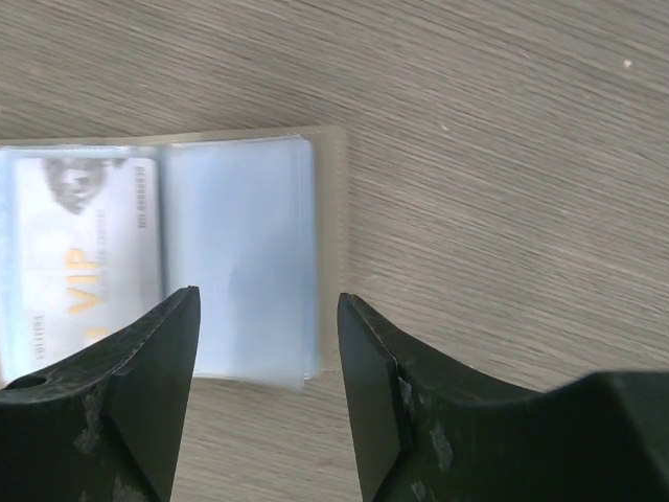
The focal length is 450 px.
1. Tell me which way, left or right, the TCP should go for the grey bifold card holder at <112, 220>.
left
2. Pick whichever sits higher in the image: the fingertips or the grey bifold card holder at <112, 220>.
the grey bifold card holder at <112, 220>
